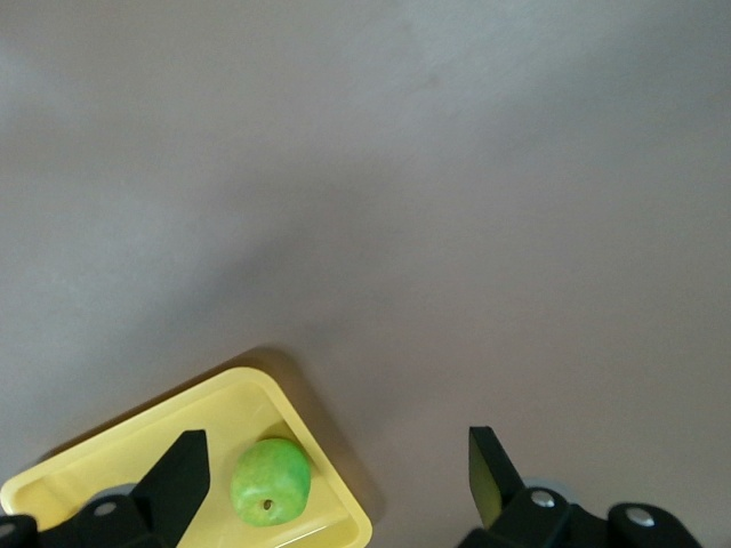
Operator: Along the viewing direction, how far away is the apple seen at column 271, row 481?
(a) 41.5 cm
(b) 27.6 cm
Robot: a
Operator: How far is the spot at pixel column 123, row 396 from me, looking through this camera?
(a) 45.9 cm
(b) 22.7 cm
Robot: a
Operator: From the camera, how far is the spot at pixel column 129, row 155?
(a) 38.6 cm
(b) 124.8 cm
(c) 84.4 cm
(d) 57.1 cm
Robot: a
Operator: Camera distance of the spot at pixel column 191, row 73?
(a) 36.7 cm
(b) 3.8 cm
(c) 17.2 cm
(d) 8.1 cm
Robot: a
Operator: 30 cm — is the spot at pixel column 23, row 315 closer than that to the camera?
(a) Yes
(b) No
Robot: b
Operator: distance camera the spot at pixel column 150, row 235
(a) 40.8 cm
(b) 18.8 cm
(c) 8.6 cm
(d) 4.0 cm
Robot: a
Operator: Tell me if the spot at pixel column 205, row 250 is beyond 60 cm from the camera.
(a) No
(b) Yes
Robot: a
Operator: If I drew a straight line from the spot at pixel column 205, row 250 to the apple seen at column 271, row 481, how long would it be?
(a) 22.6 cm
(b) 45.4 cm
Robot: a
